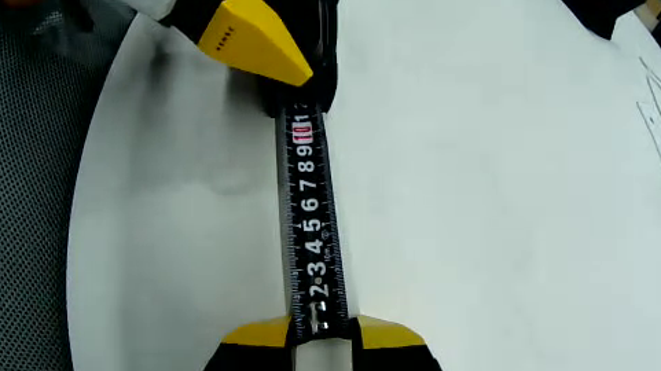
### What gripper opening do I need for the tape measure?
2.5 centimeters.

